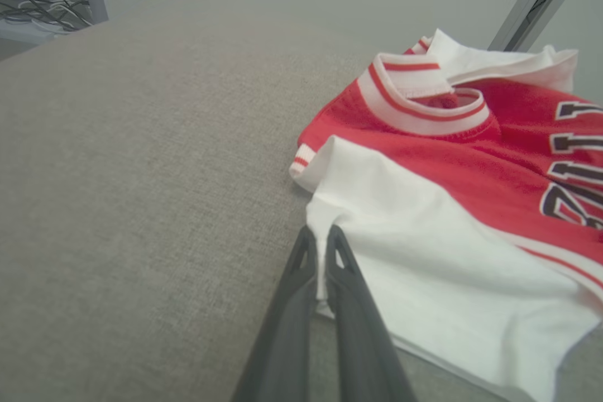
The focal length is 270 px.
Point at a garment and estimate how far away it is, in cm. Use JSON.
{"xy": [498, 193], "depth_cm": 15.4}
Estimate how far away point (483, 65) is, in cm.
19.2
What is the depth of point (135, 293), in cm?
10.0
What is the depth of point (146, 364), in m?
0.089
